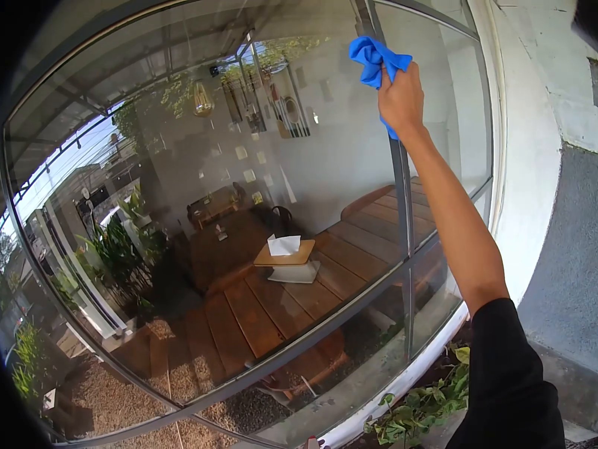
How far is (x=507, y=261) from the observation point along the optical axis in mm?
879

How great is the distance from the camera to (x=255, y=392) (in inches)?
62.24

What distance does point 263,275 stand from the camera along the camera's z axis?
2.756 feet

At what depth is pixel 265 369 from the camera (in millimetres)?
368

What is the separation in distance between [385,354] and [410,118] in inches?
36.81

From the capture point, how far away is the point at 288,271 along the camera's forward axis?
29.67 inches

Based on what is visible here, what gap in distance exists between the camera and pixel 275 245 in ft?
2.467

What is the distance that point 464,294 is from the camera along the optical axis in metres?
0.240

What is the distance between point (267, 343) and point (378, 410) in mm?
730

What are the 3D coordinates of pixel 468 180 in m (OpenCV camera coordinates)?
(0.699, -0.191, 0.751)

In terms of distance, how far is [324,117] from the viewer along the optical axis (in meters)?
1.851

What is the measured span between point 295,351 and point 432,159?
398 millimetres

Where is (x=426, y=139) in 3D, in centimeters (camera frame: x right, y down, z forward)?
(17.6, -12.1, 27.0)

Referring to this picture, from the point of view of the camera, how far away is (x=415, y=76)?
26.0cm

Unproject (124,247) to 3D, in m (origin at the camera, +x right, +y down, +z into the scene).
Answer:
(-2.799, 0.339, 2.837)

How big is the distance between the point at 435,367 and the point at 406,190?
1.253 meters
